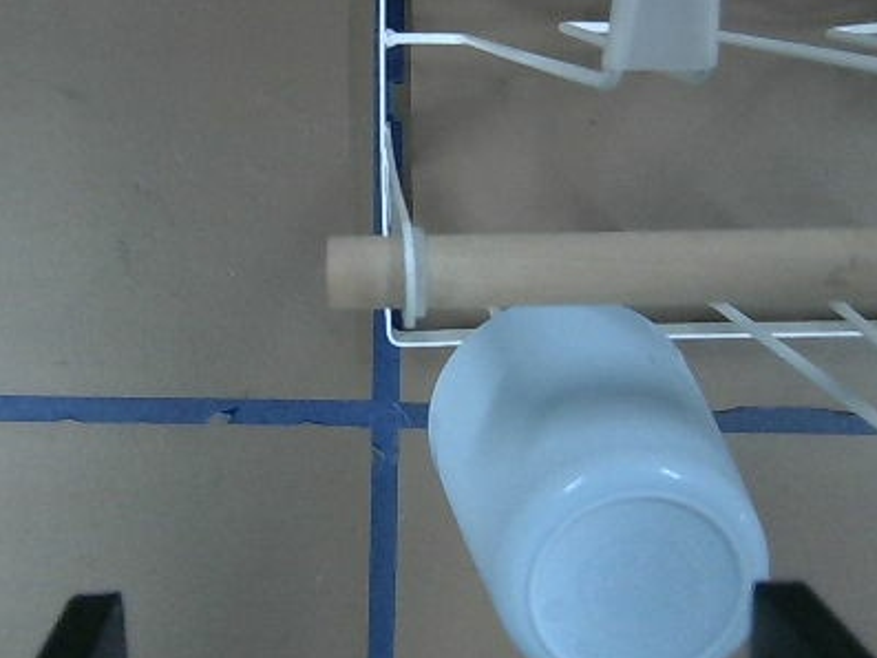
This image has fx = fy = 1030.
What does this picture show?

A pale cup hangs upside down on a white wire rack with a wooden rod across it, above a brown surface marked with blue tape, with dark gripper fingertips at the bottom corners.

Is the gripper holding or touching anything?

It isn't clearly holding anything; its right finger is by the pale cup

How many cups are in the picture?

One cup

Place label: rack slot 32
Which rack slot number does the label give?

The label gives rack slot 32.

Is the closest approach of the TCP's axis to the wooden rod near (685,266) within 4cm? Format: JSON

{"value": false}

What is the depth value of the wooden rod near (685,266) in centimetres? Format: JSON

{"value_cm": 18.2}

